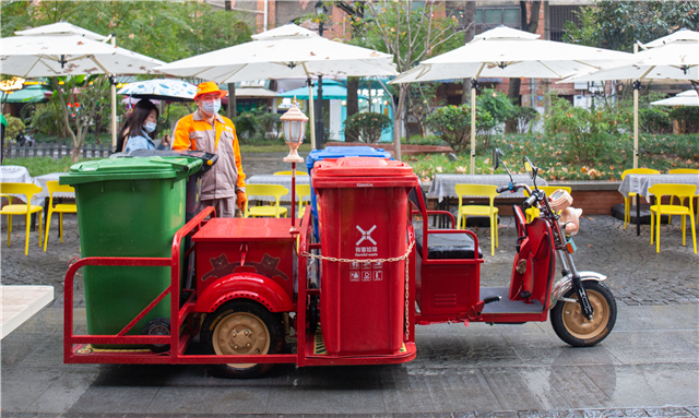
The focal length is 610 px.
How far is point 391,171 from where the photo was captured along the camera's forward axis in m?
3.81

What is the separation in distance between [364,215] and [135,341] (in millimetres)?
1688

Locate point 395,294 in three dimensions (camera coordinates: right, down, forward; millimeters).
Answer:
(299, 549, 3934)

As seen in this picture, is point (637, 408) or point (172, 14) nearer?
point (637, 408)

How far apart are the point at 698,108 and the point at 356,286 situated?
18508 millimetres

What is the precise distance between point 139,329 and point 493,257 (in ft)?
16.7

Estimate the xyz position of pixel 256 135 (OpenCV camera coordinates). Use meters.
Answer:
(-4.24, -3.32, 27.73)

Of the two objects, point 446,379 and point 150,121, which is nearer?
point 446,379

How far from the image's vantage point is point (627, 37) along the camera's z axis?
66.0ft

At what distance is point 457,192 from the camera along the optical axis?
823 centimetres

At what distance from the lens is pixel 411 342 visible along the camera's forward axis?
428cm

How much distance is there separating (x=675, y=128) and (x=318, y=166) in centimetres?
2088

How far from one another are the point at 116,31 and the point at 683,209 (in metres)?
11.5

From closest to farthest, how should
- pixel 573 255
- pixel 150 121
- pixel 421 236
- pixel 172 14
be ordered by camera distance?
1. pixel 421 236
2. pixel 150 121
3. pixel 573 255
4. pixel 172 14

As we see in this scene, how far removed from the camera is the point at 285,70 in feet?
32.1

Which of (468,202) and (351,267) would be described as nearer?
(351,267)

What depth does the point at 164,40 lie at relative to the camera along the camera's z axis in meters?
15.0

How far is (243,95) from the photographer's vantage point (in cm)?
3312

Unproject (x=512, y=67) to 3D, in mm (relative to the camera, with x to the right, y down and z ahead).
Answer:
(2767, -2406, 10352)

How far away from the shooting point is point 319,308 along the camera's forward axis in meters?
4.55

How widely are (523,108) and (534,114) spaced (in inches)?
17.6

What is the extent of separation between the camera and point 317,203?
4.55m

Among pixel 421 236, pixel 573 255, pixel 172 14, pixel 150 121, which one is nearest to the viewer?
pixel 421 236
